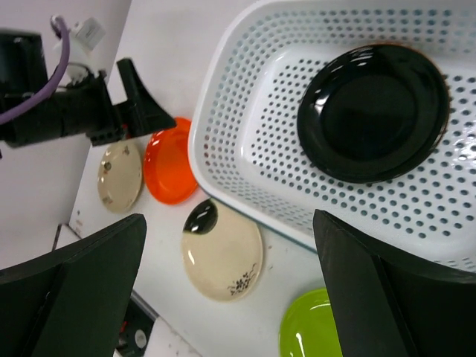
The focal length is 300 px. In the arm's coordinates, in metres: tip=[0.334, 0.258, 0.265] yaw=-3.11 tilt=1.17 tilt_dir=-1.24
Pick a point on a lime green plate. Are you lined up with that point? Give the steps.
Lime green plate: at (308, 332)
Where the gripper would land if lowered vertically: (351, 229)
Error right in the image ~ -0.061 m
Error up in the image ~ -0.119 m
Image right, in the arm's axes = (cos(yaw), sin(yaw)) = (cos(-3.11), sin(-3.11)) = (-1.000, -0.032)
Image up, in the arm's axes = (-sin(yaw), cos(yaw)) = (0.032, -1.000)
Move = error right * image right + error up * image up = -0.061 * (-1.000, -0.032) + (-0.119) * (0.032, -1.000) = (0.057, 0.121) m
New position = tip + move = (0.334, 0.258) + (0.057, 0.121) = (0.391, 0.379) m
Distance to move = sqrt(0.057**2 + 0.121**2) = 0.134 m
Lined up (within 0.02 m)? 0.134 >= 0.02, so no
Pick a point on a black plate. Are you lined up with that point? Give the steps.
Black plate: at (374, 113)
Where the gripper would land if lowered vertically: (351, 229)
Error right in the image ~ 0.042 m
Error up in the image ~ 0.121 m
Image right, in the arm's axes = (cos(yaw), sin(yaw)) = (cos(-3.11), sin(-3.11)) = (-1.000, -0.032)
Image up, in the arm's axes = (-sin(yaw), cos(yaw)) = (0.032, -1.000)
Move = error right * image right + error up * image up = 0.042 * (-1.000, -0.032) + 0.121 * (0.032, -1.000) = (-0.038, -0.122) m
New position = tip + move = (0.334, 0.258) + (-0.038, -0.122) = (0.296, 0.136) m
Distance to move = sqrt((-0.038)**2 + (-0.122)**2) = 0.128 m
Lined up (within 0.02 m)? 0.128 >= 0.02, so no
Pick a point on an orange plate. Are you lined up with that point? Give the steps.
Orange plate: at (171, 182)
Where the gripper would land if lowered vertically: (351, 229)
Error right in the image ~ -0.295 m
Error up in the image ~ 0.090 m
Image right, in the arm's axes = (cos(yaw), sin(yaw)) = (cos(-3.11), sin(-3.11)) = (-1.000, -0.032)
Image up, in the arm's axes = (-sin(yaw), cos(yaw)) = (0.032, -1.000)
Move = error right * image right + error up * image up = -0.295 * (-1.000, -0.032) + 0.090 * (0.032, -1.000) = (0.298, -0.081) m
New position = tip + move = (0.334, 0.258) + (0.298, -0.081) = (0.632, 0.177) m
Distance to move = sqrt(0.298**2 + (-0.081)**2) = 0.309 m
Lined up (within 0.02 m)? 0.309 >= 0.02, so no
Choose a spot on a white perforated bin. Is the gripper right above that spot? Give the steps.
White perforated bin: at (250, 163)
Where the gripper would land if lowered vertically: (351, 229)
Error right in the image ~ -0.131 m
Error up in the image ~ 0.098 m
Image right, in the arm's axes = (cos(yaw), sin(yaw)) = (cos(-3.11), sin(-3.11)) = (-1.000, -0.032)
Image up, in the arm's axes = (-sin(yaw), cos(yaw)) = (0.032, -1.000)
Move = error right * image right + error up * image up = -0.131 * (-1.000, -0.032) + 0.098 * (0.032, -1.000) = (0.134, -0.094) m
New position = tip + move = (0.334, 0.258) + (0.134, -0.094) = (0.468, 0.164) m
Distance to move = sqrt(0.134**2 + (-0.094)**2) = 0.164 m
Lined up (within 0.02 m)? 0.164 >= 0.02, so no
